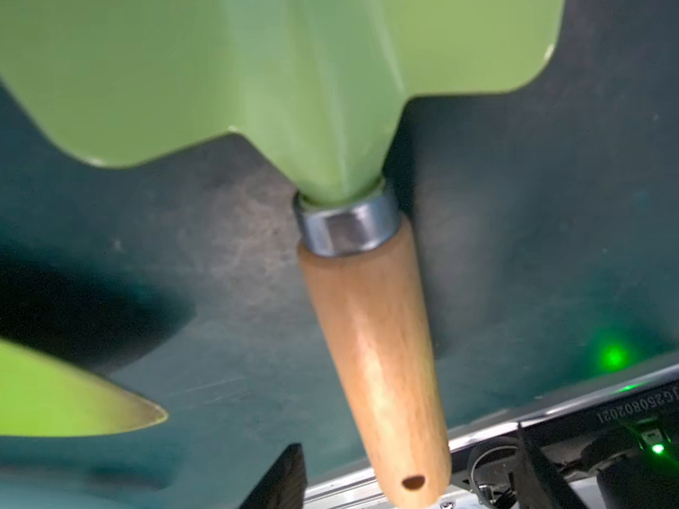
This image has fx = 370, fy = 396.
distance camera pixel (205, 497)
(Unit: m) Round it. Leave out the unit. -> 0.23
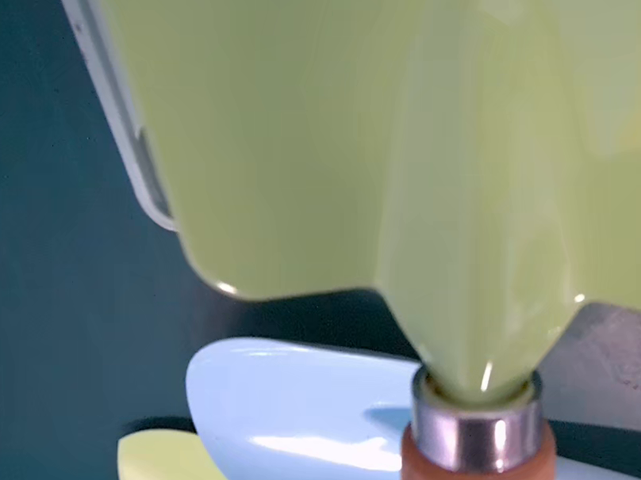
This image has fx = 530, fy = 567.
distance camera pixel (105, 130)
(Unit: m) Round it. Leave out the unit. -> 0.17
